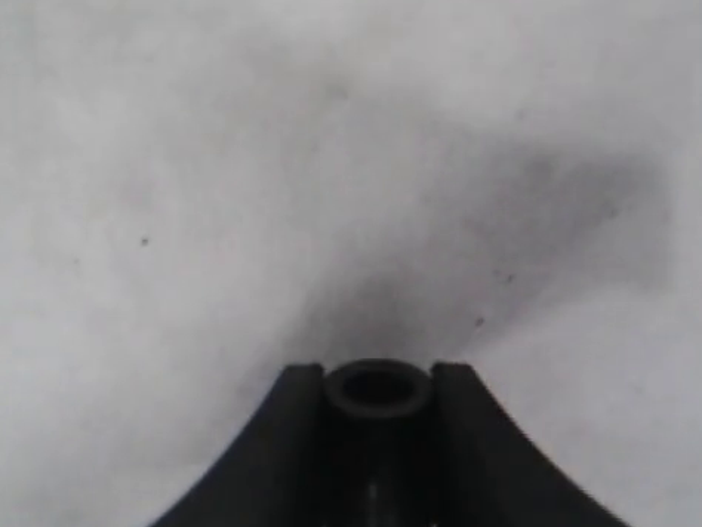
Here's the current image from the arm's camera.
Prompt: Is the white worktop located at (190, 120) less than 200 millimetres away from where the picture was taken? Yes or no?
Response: Yes.

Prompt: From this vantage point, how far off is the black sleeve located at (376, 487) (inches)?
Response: 4.1 inches.

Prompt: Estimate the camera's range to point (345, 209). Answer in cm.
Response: 13.4 centimetres.

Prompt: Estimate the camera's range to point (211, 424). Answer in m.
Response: 0.137 metres.

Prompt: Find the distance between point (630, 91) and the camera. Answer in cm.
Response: 13.6 centimetres.

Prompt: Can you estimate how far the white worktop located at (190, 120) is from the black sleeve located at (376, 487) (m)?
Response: 0.068 metres.

